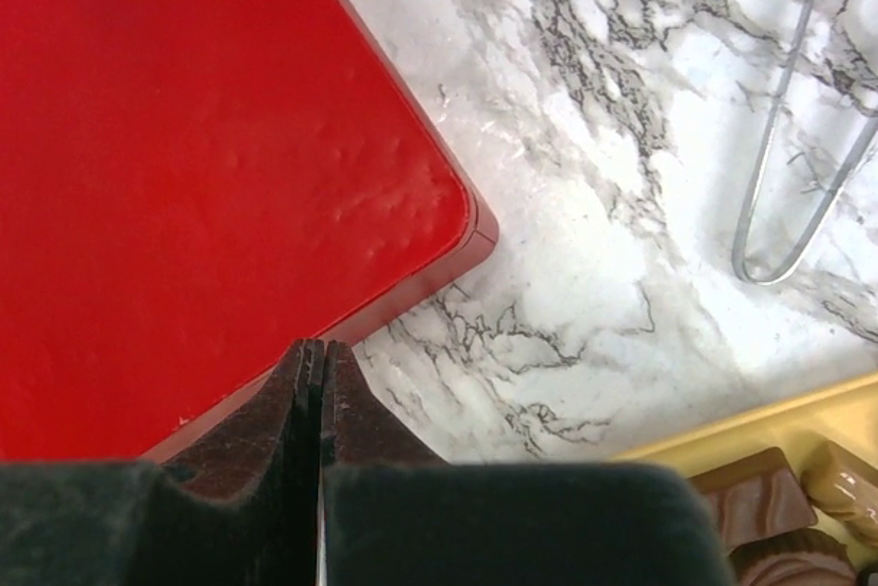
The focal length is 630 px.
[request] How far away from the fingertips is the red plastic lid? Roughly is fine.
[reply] About 0.09 m.
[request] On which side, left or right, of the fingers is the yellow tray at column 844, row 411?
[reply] Right.
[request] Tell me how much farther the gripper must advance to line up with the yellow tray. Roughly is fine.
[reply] About 0.01 m.
